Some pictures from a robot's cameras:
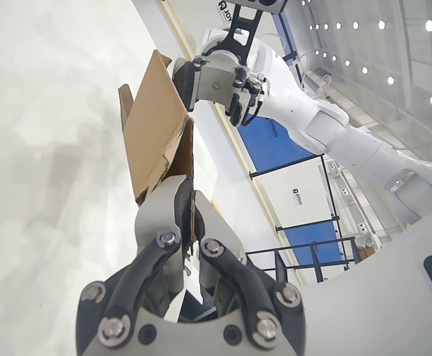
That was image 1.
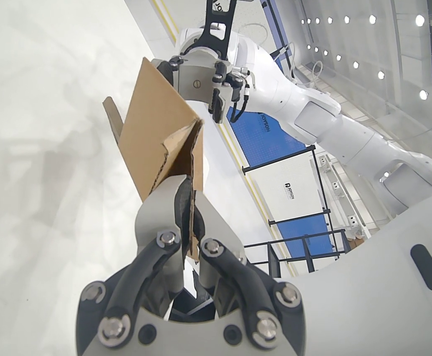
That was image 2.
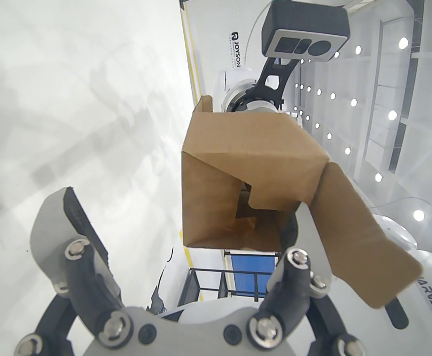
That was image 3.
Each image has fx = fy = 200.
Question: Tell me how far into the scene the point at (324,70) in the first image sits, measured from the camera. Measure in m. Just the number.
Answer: 6.08

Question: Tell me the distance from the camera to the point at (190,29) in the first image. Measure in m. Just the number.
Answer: 2.60

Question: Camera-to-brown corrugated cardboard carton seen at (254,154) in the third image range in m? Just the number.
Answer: 0.11

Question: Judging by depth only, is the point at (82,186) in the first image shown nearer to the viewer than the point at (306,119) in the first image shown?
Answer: yes

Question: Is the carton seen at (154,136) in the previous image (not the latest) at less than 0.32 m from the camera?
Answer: yes

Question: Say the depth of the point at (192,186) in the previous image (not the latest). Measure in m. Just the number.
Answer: 0.13

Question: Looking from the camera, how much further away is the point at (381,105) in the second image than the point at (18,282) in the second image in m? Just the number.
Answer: 4.91

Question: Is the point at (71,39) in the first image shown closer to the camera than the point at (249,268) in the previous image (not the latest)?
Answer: no

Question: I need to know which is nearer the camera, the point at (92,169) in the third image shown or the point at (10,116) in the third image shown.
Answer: point at (10,116) in the third image shown

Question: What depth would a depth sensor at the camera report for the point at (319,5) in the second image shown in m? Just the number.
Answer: 5.40

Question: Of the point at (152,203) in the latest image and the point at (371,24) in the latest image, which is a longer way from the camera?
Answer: point at (371,24) in the latest image

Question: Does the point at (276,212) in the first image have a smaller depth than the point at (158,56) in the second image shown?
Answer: no

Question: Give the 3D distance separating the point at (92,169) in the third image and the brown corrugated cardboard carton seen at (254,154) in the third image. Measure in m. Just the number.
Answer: 0.20

